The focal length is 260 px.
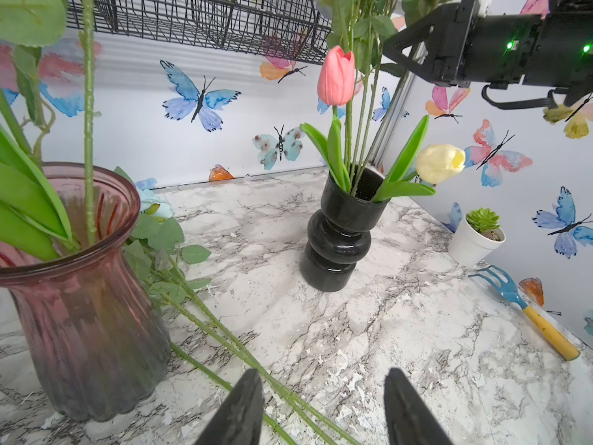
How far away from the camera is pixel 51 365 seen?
0.21 m

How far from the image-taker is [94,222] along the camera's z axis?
0.21 meters

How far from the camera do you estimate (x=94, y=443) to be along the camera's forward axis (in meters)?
0.26

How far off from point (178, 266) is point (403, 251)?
43.9cm

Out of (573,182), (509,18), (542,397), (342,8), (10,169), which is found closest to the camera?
(10,169)

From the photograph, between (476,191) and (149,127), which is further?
(476,191)

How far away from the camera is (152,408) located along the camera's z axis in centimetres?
28.9

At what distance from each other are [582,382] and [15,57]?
30.86 inches

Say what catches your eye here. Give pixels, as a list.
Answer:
- pink glass vase [92, 315]

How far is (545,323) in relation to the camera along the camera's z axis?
464 mm

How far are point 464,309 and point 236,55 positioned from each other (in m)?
0.61

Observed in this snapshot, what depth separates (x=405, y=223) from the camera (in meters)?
0.64

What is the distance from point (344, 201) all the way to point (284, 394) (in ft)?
0.76

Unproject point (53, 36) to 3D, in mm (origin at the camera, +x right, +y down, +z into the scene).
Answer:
(-130, -94, 158)

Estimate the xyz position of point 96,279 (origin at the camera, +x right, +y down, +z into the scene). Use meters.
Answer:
(-0.133, 0.036, 0.189)

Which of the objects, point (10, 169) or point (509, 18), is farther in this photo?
point (509, 18)

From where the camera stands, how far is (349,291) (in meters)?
0.45

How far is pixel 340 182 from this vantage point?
34.7 cm
